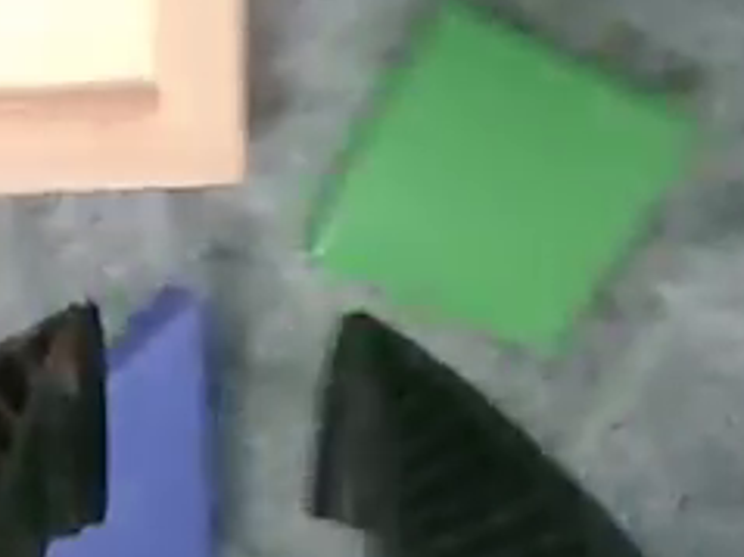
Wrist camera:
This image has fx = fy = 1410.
If the right half of the photo were blacked out, could you still see the green square?
=> no
Taking error as where the robot ended minus where it should be, in image x increasing rightward: if it should be at the green square but ended at the dark blue triangle, is the error negative or positive?
=> negative
Would the dark blue triangle get closer to the centre if the camera's view shifted right?
=> no
